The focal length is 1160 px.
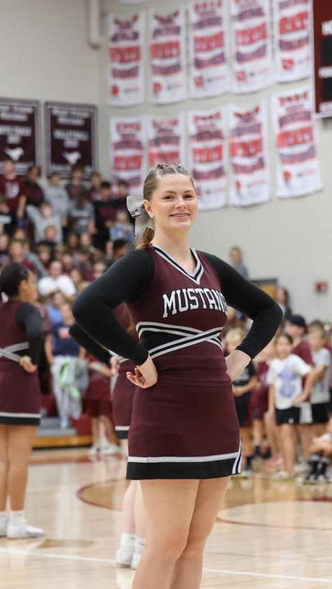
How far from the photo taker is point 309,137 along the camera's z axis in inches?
736

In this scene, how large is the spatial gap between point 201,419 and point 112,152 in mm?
19176

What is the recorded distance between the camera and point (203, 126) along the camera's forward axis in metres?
20.9

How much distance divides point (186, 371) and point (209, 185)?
16802 millimetres

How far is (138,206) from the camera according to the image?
4465 millimetres

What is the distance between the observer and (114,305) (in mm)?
3977

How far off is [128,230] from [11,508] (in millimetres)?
13029

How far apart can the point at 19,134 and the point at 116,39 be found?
8.86 ft

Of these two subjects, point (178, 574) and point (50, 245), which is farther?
point (50, 245)

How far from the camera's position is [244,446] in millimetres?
13222

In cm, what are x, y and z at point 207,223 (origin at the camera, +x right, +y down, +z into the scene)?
(73, -126, 2074)

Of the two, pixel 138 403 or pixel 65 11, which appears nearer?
pixel 138 403

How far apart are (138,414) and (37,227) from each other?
16.5m

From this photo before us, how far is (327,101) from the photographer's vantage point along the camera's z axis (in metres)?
17.7

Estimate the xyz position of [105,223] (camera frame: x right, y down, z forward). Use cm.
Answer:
(-107, -127, 2076)

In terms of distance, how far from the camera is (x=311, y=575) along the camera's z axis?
659 cm

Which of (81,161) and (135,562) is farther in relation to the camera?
(81,161)

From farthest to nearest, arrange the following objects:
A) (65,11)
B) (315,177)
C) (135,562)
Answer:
1. (65,11)
2. (315,177)
3. (135,562)

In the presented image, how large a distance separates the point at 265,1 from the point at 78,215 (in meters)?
4.98

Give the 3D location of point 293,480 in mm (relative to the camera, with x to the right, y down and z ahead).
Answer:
(1334, 1952, 12210)

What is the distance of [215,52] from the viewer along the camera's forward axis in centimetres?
2058

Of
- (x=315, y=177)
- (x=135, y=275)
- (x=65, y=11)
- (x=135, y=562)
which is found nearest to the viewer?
(x=135, y=275)

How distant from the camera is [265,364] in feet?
45.5
